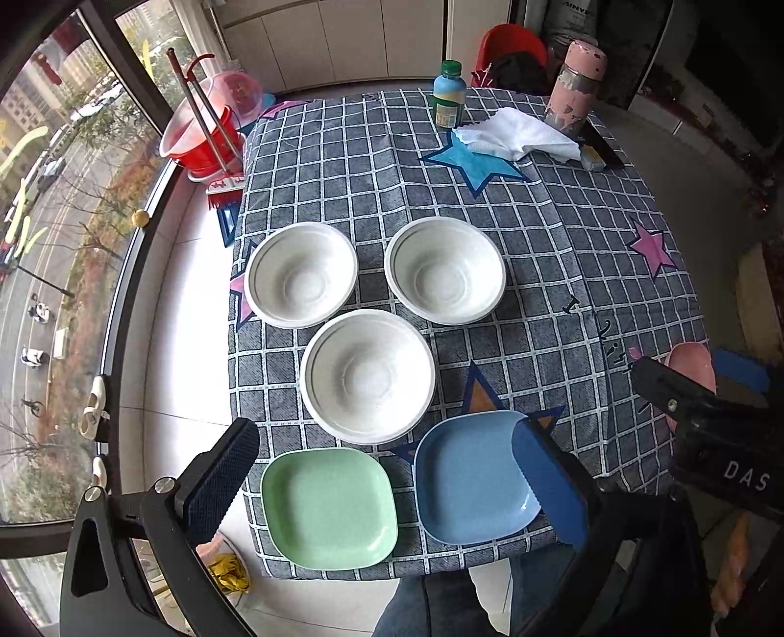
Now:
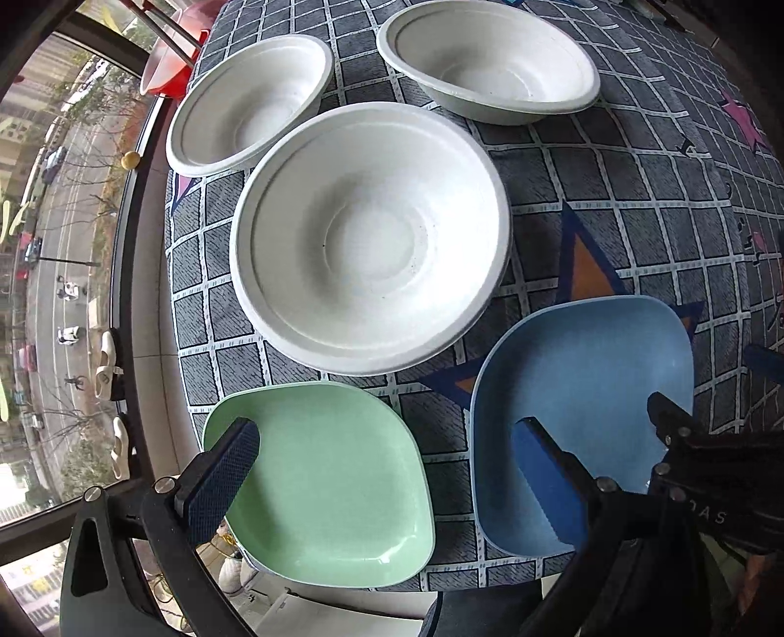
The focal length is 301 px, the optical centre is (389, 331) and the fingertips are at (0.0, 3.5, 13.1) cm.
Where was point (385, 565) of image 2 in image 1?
[367, 553]
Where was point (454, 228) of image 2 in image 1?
[411, 378]
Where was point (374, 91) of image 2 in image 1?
[375, 279]
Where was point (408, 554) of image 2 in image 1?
[381, 546]
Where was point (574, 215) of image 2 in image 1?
[476, 368]
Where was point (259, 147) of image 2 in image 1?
[316, 322]
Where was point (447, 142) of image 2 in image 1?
[411, 337]
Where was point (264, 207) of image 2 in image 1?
[318, 355]
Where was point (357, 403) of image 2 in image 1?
[359, 459]
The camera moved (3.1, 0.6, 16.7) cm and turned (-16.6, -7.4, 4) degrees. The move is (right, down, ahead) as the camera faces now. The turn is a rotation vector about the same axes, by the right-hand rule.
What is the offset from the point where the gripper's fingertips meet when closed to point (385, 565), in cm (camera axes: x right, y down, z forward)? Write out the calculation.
Match in image 1: (367, 553)
Lens distortion: too large to triangulate
Depth by eye: about 15.3 cm
Right of the camera: about -0.3 cm
Down from the camera: about 15.3 cm
From the fingertips = (right, down, depth) - fingertips = (-0.3, 15.3, 15.3) - (0.0, 3.5, 13.1) = (-0.3, 11.8, 2.2) cm
Between the fingers? no
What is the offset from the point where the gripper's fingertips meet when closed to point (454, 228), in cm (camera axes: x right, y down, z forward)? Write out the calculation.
Match in image 1: (411, 378)
Lens distortion: too large to triangulate
Depth by eye: about 13.6 cm
Right of the camera: about 3.1 cm
Down from the camera: about -5.0 cm
From the fingertips = (right, down, depth) - fingertips = (3.1, -5.0, 13.6) - (0.0, 3.5, 13.1) = (3.1, -8.5, 0.5) cm
Between the fingers? no
